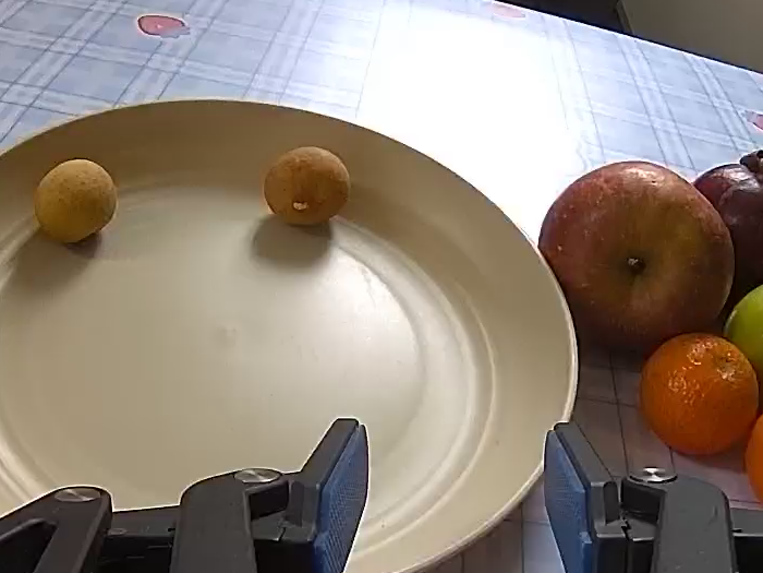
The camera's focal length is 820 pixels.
Prompt: Assess: is the red apple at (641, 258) too wide for a finger spread of 30 mm? (Y/N)
Response: Y.

Prompt: In the wrist camera image, does the red apple need to be moved right or left to be at the cream plate at (138, 361)?
Response: Left.

Prompt: In the image, should the red apple move up or down to reach the cream plate at (138, 361)?
Response: Down.

